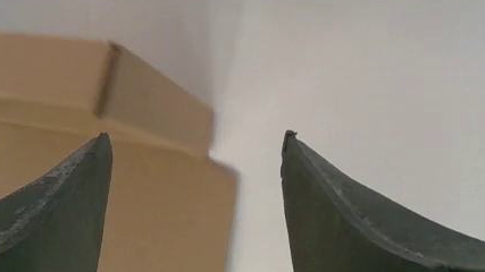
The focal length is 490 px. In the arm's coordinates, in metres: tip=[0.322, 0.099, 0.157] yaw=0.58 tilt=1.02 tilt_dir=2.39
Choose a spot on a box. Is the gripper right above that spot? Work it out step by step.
Box: pixel (38, 91)
Spot straight below the gripper: (291, 141)
Error right in the image: about -0.075 m
Error up in the image: about 0.022 m
Image right, in the arm's axes = (cos(yaw), sin(yaw)) = (cos(0.58), sin(0.58)) = (0.836, 0.548)
Image up, in the arm's axes = (-sin(yaw), cos(yaw)) = (-0.548, 0.836)
Move = error right * image right + error up * image up = -0.075 * (0.836, 0.548) + 0.022 * (-0.548, 0.836) = (-0.075, -0.023) m
Target = tip + move = (0.322, 0.099) + (-0.075, -0.023) = (0.247, 0.076) m
Distance to move = sqrt((-0.075)^2 + (-0.023)^2) = 0.078 m
Lined up (within 0.02 m)? 0.078 >= 0.02, so no
